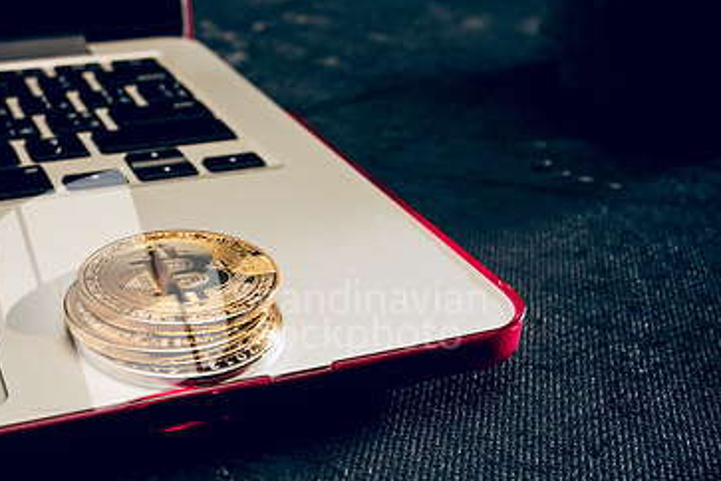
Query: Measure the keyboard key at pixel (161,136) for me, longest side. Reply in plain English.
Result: The longest measurement of the keyboard key at pixel (161,136) is around 0.038 m.
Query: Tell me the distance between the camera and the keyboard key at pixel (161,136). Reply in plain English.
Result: The distance from the camera to the keyboard key at pixel (161,136) comes out to 0.271 m.
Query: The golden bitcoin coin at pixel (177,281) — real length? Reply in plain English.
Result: Taking its longest dimension, the golden bitcoin coin at pixel (177,281) measures about 0.039 m.
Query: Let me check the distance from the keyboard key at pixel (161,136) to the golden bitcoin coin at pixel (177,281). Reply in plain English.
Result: Measured point to point, the keyboard key at pixel (161,136) and the golden bitcoin coin at pixel (177,281) are 0.088 m apart.
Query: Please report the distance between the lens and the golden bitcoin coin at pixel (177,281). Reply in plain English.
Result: The depth of the golden bitcoin coin at pixel (177,281) is 0.193 m.
